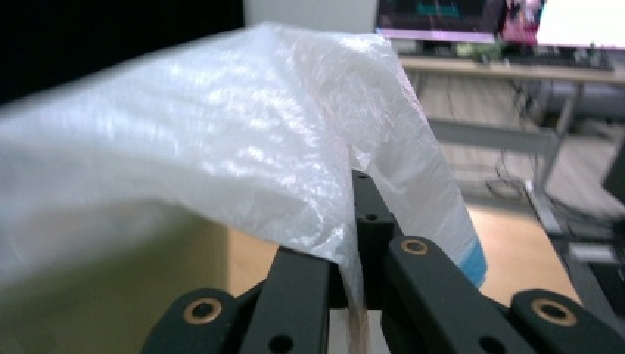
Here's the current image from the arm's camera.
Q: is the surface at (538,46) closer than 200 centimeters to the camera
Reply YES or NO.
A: YES
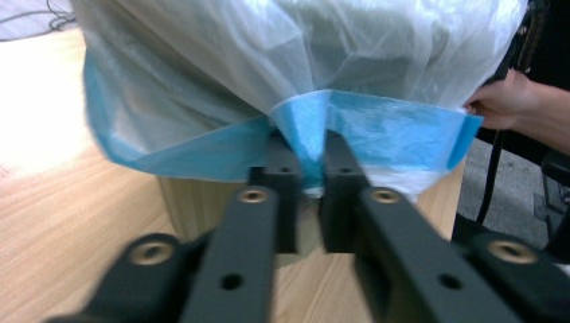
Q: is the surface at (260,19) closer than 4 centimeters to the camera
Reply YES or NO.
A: NO
